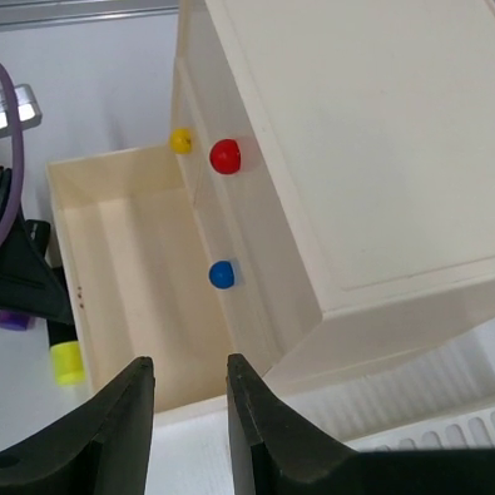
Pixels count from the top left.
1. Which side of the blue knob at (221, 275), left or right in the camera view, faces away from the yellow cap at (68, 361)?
Right
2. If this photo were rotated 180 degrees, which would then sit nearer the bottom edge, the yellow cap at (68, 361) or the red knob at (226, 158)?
The red knob
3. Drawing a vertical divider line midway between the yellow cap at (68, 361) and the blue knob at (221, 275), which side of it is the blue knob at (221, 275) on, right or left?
Right
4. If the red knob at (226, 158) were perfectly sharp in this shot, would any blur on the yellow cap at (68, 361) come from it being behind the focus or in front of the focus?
Behind the focus
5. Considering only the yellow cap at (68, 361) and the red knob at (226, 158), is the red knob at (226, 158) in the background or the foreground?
The foreground
